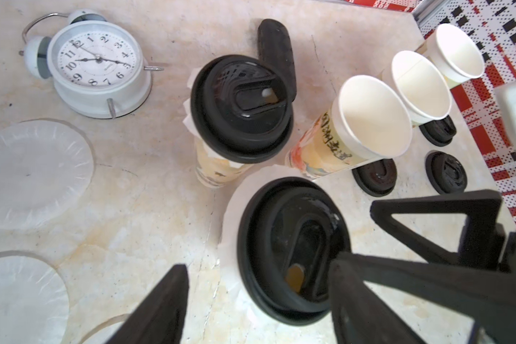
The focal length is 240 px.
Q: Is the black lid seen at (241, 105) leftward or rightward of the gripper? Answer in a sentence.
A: The black lid seen at (241, 105) is positioned to the gripper's left.
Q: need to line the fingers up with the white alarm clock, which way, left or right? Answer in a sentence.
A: Aligning the TCP with the white alarm clock requires a shift to the left.
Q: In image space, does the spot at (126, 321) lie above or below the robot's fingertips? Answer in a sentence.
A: In the shot, the spot at (126, 321) is below the robot's fingertips.
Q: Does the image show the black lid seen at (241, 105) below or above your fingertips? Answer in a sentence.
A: In the image, the black lid seen at (241, 105) is above the fingertips.
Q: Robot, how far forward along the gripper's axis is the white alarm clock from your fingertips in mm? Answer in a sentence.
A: The axial distance from the jaws to the white alarm clock is 255 mm.
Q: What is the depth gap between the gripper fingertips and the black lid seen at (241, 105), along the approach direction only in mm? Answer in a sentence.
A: The fingertips would come level with the black lid seen at (241, 105) after a forward move of 116 mm.
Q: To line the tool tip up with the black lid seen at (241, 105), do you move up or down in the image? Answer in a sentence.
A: In the gripper's camera frame, the direction toward the black lid seen at (241, 105) is up.
